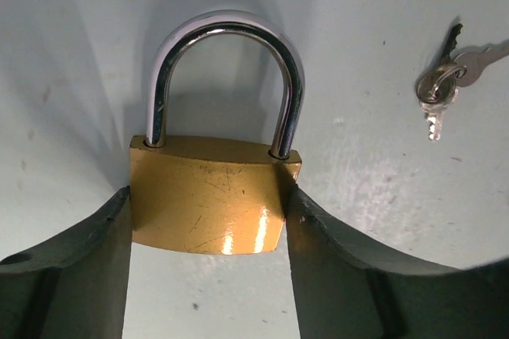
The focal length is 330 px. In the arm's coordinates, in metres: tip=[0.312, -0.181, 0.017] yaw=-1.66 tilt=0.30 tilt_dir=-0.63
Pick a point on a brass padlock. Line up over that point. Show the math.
Brass padlock: pixel (214, 194)
Spot straight below the gripper: (215, 196)
Error right in the image ≈ -0.003 m
Error up in the image ≈ 0.017 m
Image right, in the arm's axes = (cos(yaw), sin(yaw)) = (cos(-1.66), sin(-1.66)) = (-0.089, -0.996)
Image up, in the arm's axes = (-sin(yaw), cos(yaw)) = (0.996, -0.089)
Move = error right × image right + error up × image up = -0.003 × (-0.089, -0.996) + 0.017 × (0.996, -0.089) = (0.017, 0.001) m
Goal = tip + move = (0.312, -0.181) + (0.017, 0.001) = (0.329, -0.180) m
Length of the move = √(0.017² + 0.001²) = 0.017 m
Lined up before the move (within 0.02 m)? 0.017 < 0.02, so yes
